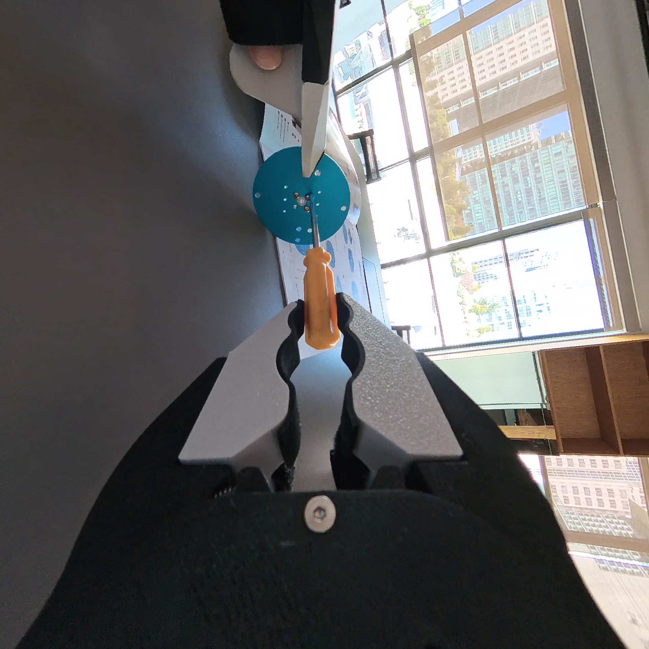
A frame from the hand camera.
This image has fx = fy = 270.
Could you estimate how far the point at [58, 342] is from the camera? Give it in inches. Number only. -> 4.2
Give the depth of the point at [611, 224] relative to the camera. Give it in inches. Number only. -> 97.0
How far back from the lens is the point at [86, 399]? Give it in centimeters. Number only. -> 11.2
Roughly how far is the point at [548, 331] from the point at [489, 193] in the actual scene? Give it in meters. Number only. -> 1.660
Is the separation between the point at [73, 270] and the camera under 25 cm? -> yes
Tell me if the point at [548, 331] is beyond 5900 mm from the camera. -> no
